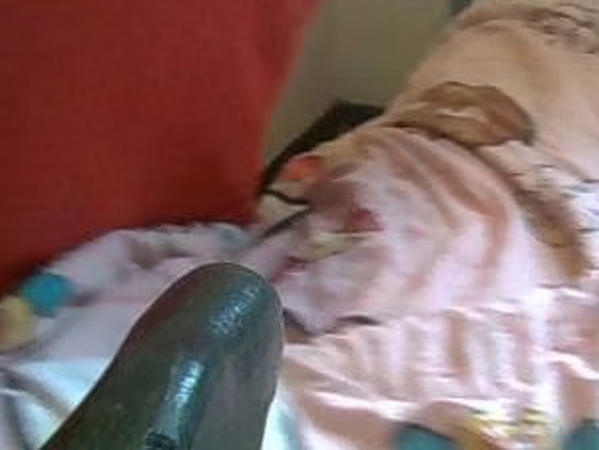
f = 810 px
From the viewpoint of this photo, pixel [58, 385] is 42.4 centimetres away.
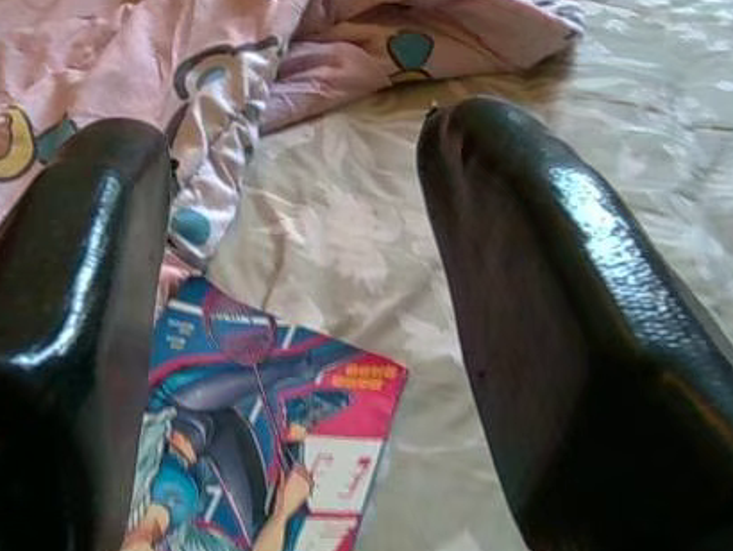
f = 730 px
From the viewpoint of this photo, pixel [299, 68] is 59.3 centimetres away.
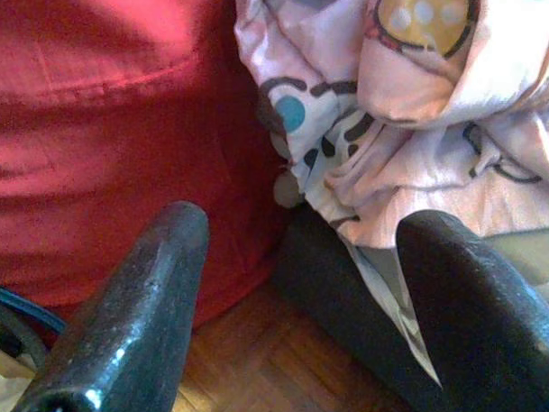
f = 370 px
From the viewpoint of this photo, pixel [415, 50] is 22.6 centimetres away.
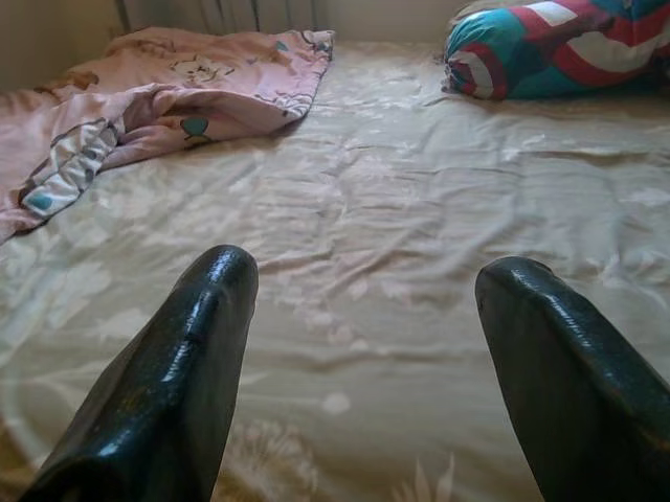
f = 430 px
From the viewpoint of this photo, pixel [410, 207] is 59.5 centimetres away.
